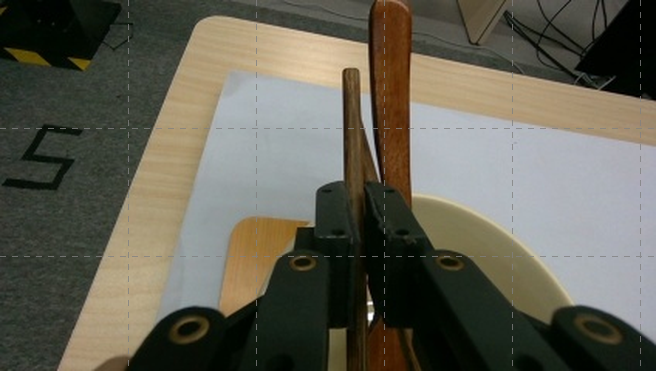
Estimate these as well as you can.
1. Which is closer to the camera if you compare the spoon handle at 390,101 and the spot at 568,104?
spoon handle at 390,101
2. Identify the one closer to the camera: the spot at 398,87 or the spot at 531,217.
spot at 398,87
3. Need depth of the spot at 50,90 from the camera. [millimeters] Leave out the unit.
979
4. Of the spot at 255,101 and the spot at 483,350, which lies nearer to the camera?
spot at 483,350
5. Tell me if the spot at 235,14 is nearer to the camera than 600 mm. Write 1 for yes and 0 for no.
0
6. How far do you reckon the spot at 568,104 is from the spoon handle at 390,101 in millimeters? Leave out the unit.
323
